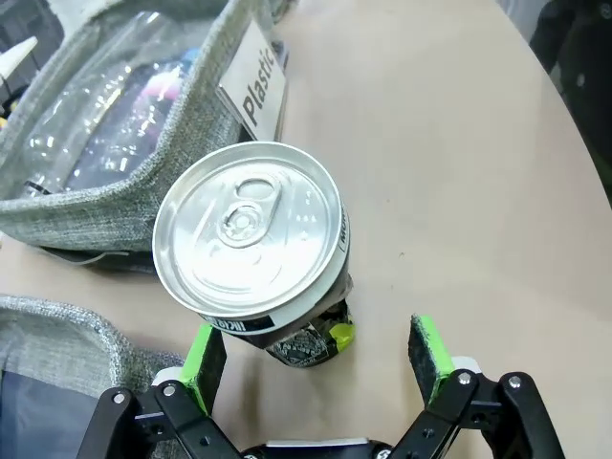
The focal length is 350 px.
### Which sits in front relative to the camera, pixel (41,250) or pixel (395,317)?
Pixel (395,317).

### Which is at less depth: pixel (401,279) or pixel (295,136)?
Pixel (401,279).

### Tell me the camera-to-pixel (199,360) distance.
114 mm.

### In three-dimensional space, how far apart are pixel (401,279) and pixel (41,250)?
310 mm.

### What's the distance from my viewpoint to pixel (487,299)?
198 mm.

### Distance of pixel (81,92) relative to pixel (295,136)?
198 mm.

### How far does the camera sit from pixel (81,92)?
243 mm.

